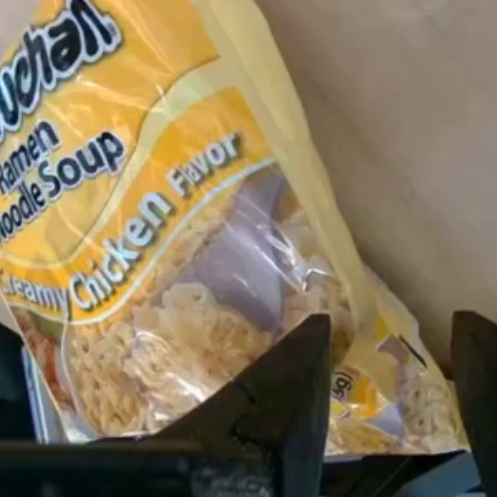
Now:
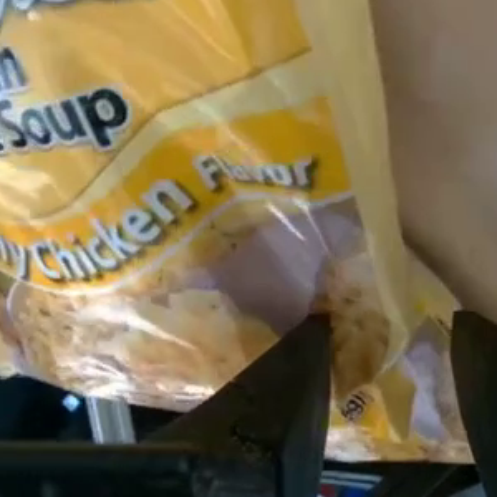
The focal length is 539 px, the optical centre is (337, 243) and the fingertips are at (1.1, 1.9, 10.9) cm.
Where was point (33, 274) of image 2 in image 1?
[74, 311]
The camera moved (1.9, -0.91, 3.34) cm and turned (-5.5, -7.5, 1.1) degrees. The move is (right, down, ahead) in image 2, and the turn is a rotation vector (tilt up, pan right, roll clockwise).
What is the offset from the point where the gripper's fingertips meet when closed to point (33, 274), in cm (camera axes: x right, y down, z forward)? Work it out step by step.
Same point in image 1: (74, 311)
Lens distortion: small
Corrected for the turn = (74, 311) rotated by (5.5, 7.5, -1.1) degrees = (159, 261)
Disparity in x = 159 - 33 = 126 px
Pixels from centre = 159 - 337 = -178 px
Depth = (focal length · move right - pixels from centre · move ahead) / disparity = (539 · 1.9 - (-178) · 3.34) / 126 = (1024.1 - (-594.52)) / 126 = 1618.62 / 126 = 12.8 cm
Right of the camera = (x - centre x) · depth / focal length = (33 - 337) · 12.8 / 539 = -7.2 cm
Down from the camera = (y - centre y) · depth / focal length = (274 - 243) · 12.8 / 539 = 0.7 cm
From the fingertips = (right, down, depth) - fingertips = (-7.2, 0.7, 12.8) - (1.1, 1.9, 10.9) = (-8.3, -1.2, 1.9) cm
Would the fingertips close on that exact spot? no
